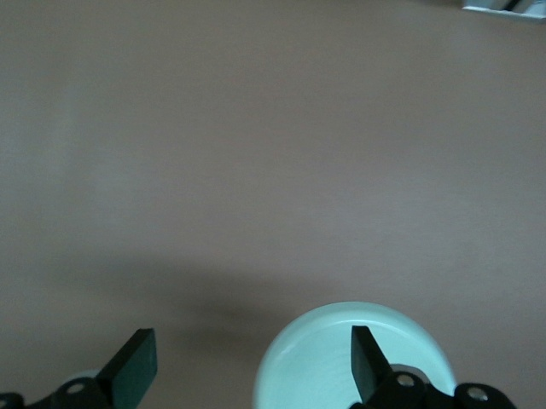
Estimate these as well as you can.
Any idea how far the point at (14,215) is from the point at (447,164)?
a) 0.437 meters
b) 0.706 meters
a
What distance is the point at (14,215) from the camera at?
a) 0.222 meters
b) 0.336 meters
b
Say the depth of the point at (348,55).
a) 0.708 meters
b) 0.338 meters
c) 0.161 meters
b
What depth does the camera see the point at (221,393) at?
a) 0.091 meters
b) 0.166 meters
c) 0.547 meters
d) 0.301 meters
d
